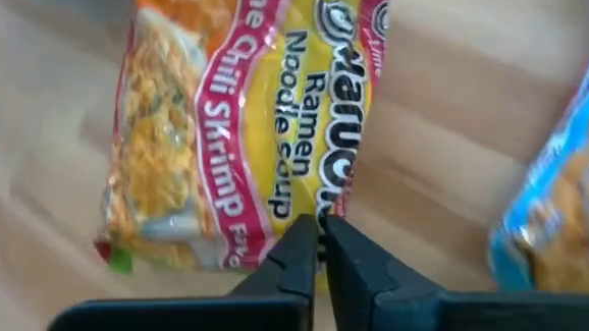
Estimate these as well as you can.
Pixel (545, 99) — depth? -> 13.0 centimetres
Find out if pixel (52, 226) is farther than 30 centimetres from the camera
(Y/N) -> N
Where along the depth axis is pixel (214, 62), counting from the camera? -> 12.1 centimetres
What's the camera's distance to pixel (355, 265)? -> 6.9 centimetres
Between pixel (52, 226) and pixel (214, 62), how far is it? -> 13.3 centimetres
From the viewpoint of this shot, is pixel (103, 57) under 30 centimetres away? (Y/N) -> Y
